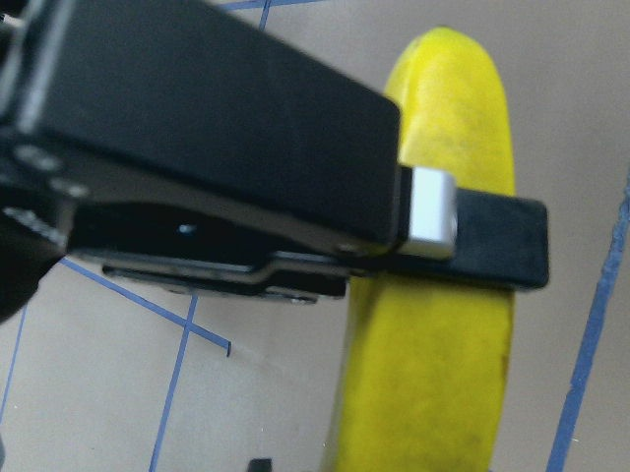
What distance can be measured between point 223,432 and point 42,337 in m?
0.419

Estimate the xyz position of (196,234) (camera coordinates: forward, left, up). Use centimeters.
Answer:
(8.6, 2.3, 0.0)

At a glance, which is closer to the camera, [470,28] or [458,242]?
[458,242]

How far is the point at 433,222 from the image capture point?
0.278ft

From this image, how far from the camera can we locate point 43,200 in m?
0.075

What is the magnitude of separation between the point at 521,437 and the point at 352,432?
0.296 m

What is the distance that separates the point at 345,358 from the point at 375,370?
1.2cm

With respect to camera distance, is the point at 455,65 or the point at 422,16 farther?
the point at 422,16

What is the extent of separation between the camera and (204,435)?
20.09 inches

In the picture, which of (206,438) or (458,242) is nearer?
(458,242)

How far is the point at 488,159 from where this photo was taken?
11.1cm

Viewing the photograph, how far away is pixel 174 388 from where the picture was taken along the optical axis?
54.8cm

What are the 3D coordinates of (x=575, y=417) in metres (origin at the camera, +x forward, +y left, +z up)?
(0.317, -0.181, -0.128)

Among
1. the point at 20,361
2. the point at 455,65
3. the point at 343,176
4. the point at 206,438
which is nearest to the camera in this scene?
the point at 343,176

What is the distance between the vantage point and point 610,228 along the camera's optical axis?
0.319m

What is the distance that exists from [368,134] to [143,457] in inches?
24.29

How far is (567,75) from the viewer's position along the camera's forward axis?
1.136 feet

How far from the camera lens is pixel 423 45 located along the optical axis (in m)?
0.119

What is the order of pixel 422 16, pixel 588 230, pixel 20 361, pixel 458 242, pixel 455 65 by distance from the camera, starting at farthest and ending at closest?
pixel 20 361, pixel 422 16, pixel 588 230, pixel 455 65, pixel 458 242

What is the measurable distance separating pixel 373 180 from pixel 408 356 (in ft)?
0.148

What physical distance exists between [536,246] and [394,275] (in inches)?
1.21

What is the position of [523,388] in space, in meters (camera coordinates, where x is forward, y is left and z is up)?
(0.337, -0.153, -0.115)

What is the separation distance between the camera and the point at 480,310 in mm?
101
